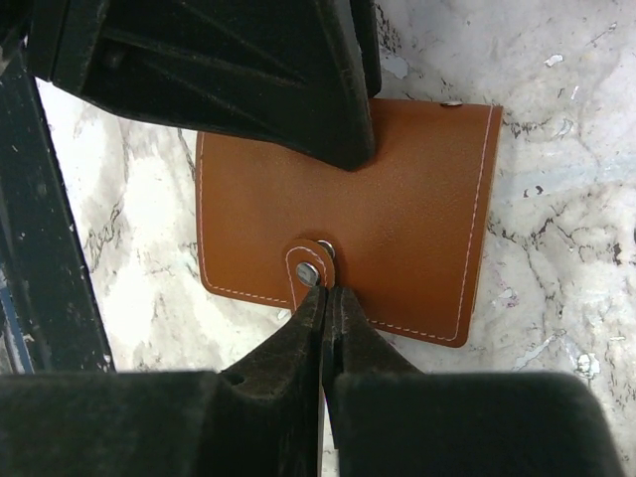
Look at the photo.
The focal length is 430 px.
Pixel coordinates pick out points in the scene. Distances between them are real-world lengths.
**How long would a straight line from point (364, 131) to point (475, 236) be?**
Around 0.046m.

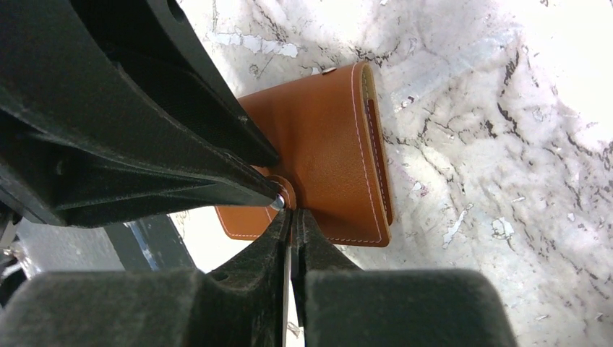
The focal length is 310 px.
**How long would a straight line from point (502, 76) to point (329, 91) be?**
Around 0.061m.

